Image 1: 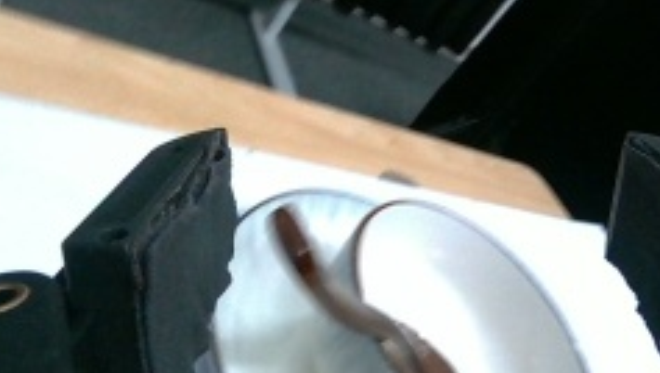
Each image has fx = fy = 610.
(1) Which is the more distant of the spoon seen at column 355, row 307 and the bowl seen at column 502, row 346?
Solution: bowl
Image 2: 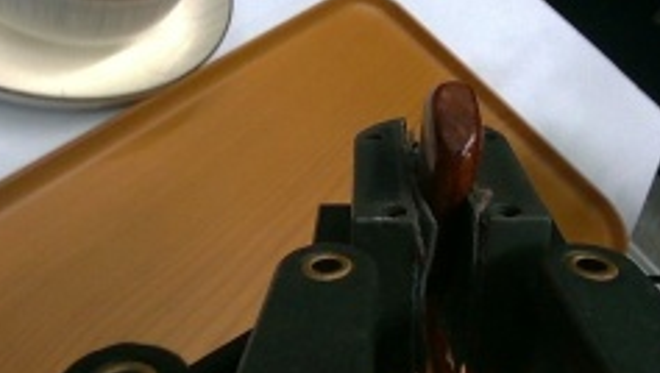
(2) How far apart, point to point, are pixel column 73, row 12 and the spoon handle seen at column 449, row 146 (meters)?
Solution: 0.222
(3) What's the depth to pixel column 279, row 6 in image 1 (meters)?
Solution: 1.740
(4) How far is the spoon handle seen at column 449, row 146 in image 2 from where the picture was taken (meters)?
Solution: 0.083
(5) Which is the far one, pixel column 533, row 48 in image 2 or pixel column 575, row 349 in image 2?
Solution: pixel column 533, row 48 in image 2
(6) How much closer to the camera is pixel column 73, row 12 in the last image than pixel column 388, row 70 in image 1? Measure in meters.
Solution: 1.961
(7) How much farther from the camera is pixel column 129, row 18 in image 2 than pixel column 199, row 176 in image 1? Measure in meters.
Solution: 0.184
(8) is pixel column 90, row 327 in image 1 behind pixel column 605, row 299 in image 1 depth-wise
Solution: Nope
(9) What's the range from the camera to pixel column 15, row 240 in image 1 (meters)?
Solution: 0.228
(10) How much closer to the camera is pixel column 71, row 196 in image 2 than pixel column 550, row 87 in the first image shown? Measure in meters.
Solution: 1.113
